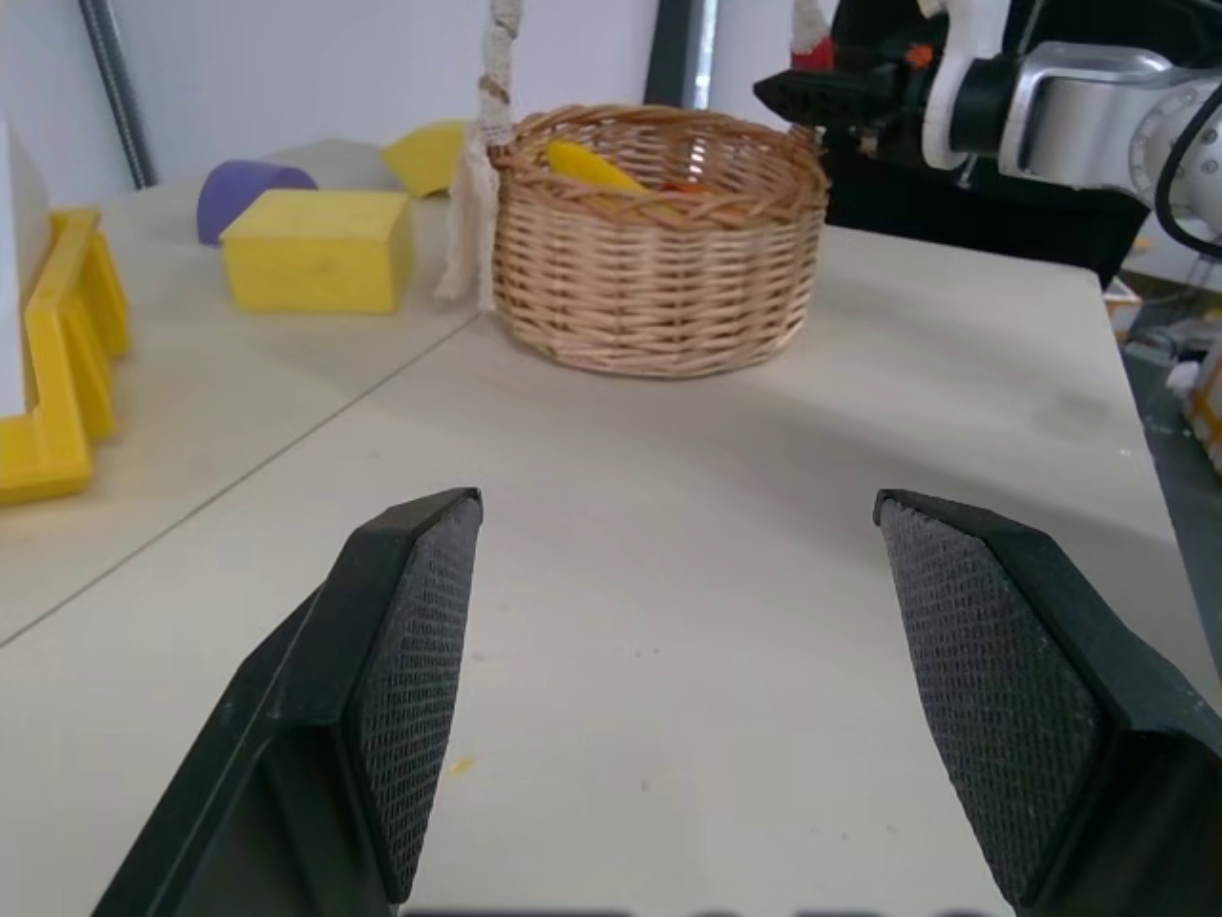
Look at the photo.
**Question:** Not the length, the width: how wide is the basket, in cm? Reply in plain English.
**Answer:** My estimate is 18.4 cm.

**Question:** Give me the range from the camera to the basket. In cm, please. Reply in plain English.
**Answer:** Roughly 39.0 cm from the viewpoint.

